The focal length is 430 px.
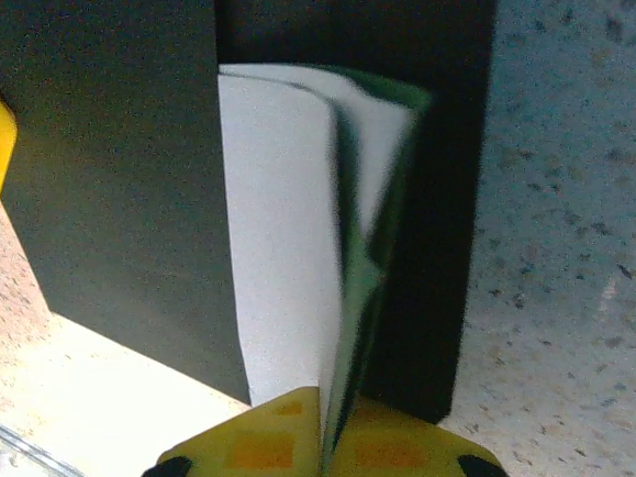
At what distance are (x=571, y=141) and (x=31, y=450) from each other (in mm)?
484

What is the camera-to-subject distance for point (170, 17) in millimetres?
84

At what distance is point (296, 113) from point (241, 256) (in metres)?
0.047

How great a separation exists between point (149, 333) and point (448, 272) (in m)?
0.120

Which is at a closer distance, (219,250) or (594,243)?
(594,243)

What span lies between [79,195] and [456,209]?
112 millimetres

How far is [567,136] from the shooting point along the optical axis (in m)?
0.068

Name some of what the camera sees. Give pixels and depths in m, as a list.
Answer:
- black strip (447,201): 0.082 m
- white letter (277,234): 0.098 m

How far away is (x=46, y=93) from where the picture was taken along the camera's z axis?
113 mm

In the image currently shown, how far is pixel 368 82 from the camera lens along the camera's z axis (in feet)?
0.227

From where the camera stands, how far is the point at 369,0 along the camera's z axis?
0.069 m

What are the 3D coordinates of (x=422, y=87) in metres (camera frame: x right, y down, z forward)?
(0.017, -0.025, 0.073)

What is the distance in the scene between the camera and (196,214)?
11.2cm

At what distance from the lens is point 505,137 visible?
7.2cm

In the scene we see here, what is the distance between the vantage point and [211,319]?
138 millimetres

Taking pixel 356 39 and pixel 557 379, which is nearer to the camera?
pixel 356 39

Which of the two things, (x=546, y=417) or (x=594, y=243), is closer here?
(x=594, y=243)

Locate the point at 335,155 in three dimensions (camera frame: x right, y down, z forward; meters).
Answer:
(0.003, -0.014, 0.075)
